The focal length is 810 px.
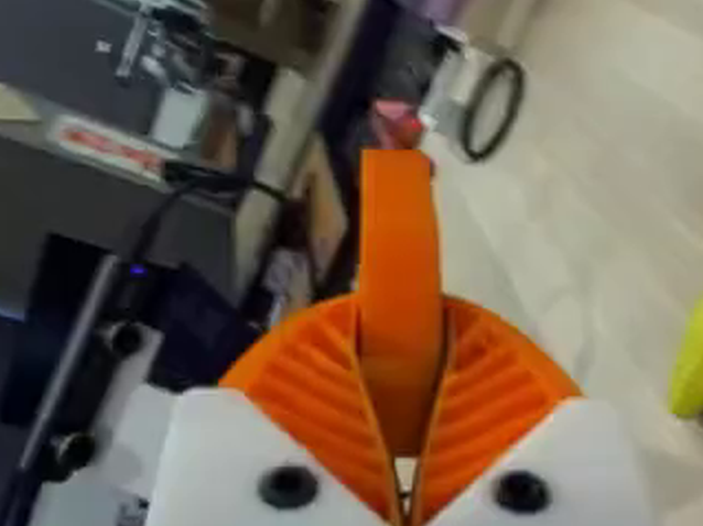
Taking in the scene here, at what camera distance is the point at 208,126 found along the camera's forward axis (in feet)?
14.626

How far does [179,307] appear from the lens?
125.4 centimetres

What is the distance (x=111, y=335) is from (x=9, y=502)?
2.263m

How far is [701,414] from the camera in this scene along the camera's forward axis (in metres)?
0.415

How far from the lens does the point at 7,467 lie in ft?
8.534

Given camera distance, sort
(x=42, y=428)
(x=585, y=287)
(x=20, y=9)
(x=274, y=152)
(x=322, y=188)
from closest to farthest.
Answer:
1. (x=42, y=428)
2. (x=585, y=287)
3. (x=322, y=188)
4. (x=274, y=152)
5. (x=20, y=9)

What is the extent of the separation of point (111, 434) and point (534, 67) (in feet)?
1.670

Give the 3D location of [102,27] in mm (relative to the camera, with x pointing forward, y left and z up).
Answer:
(5190, 1573, 1496)

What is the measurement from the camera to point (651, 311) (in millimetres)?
480

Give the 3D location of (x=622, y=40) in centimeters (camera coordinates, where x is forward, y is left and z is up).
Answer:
(61.1, -20.8, 17.1)

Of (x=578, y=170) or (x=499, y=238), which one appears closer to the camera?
(x=578, y=170)

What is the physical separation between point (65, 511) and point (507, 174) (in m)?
2.166

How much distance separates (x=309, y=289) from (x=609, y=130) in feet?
3.324

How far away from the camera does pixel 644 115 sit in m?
0.551

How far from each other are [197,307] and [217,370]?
4.08 inches

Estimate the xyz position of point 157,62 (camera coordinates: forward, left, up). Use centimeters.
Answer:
(513.8, 121.6, 126.3)

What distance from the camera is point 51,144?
3.252 m

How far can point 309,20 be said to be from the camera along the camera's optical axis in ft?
7.908

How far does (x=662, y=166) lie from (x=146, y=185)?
9.961ft

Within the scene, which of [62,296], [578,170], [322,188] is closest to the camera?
[578,170]

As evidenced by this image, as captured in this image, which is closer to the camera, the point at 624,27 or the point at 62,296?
the point at 624,27

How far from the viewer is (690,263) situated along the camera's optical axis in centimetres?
46.0

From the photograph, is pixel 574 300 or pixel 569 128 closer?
pixel 574 300
